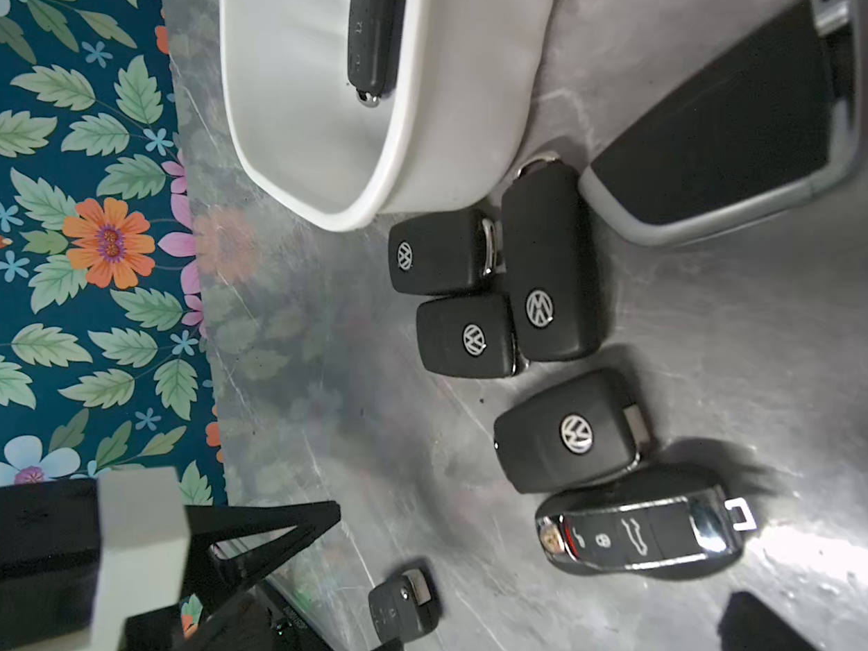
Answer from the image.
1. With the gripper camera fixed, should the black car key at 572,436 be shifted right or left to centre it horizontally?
Left
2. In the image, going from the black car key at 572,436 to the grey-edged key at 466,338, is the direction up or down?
Up
